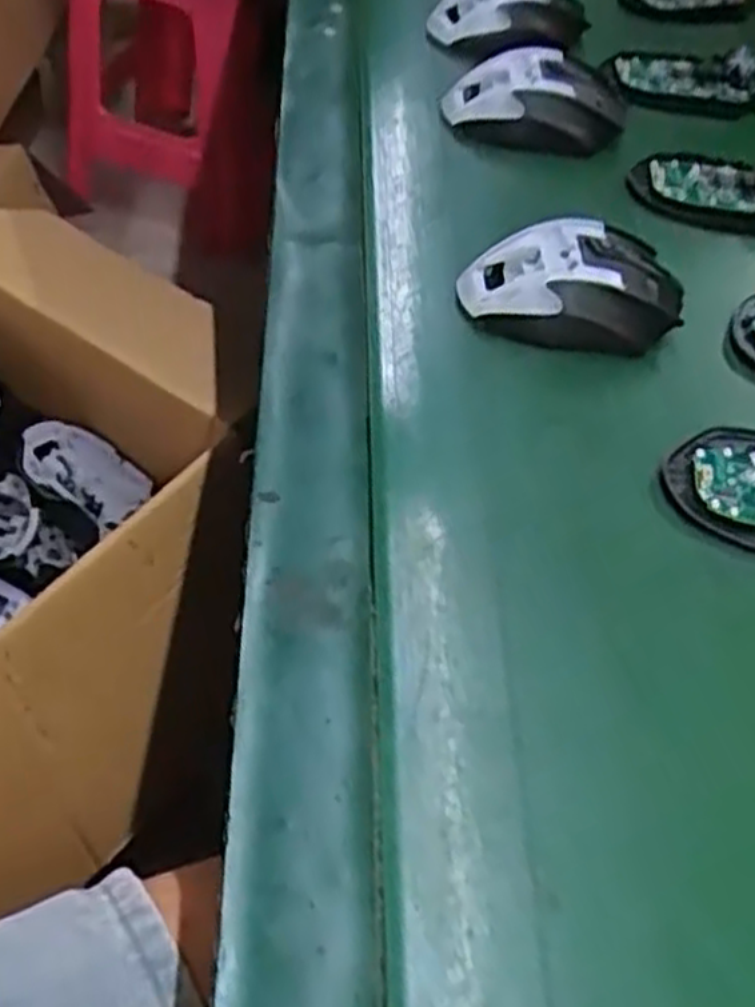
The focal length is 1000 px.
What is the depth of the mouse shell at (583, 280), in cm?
53.1
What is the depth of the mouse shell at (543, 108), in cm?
66.0
